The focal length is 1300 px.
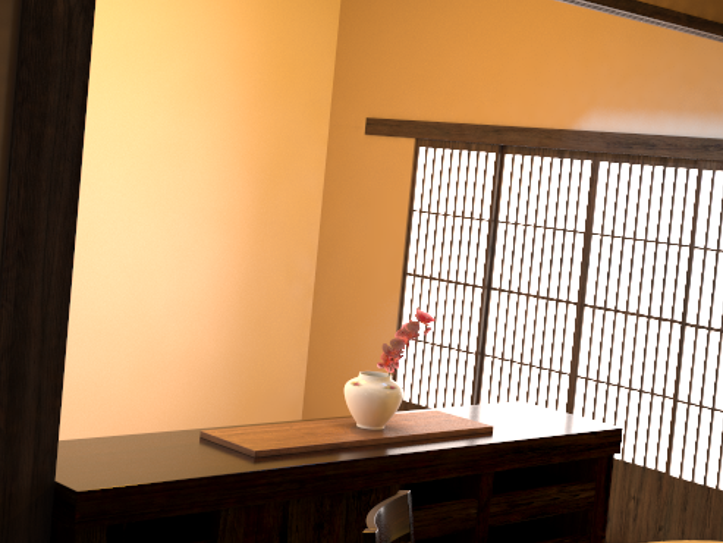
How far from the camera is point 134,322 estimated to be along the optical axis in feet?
24.7

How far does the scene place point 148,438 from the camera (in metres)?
3.80

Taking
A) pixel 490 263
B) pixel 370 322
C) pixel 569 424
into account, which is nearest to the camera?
pixel 569 424

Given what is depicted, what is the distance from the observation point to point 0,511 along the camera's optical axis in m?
3.15

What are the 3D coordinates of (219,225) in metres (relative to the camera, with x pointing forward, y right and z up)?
(7.84, -0.85, 0.28)

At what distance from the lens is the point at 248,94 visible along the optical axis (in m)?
7.86

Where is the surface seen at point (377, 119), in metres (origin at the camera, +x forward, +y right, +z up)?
(7.96, 0.10, 0.93)

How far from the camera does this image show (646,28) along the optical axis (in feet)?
21.3

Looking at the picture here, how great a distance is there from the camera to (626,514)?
6610mm

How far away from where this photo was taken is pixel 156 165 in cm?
749

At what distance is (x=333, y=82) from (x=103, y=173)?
68.5 inches

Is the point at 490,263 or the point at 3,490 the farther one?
the point at 490,263

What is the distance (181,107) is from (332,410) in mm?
2128

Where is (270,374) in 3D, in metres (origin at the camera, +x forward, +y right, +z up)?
(8.24, -0.57, -0.65)

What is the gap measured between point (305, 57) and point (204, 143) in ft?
3.01

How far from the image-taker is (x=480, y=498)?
418 centimetres

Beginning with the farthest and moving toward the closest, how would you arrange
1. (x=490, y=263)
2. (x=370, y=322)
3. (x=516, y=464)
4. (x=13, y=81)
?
(x=370, y=322)
(x=490, y=263)
(x=516, y=464)
(x=13, y=81)

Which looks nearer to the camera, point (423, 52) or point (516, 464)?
point (516, 464)

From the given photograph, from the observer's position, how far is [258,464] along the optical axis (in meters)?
3.60

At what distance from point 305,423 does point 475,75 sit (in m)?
3.72

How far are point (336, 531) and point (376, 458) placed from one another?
0.24 m

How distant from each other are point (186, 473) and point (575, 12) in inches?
166
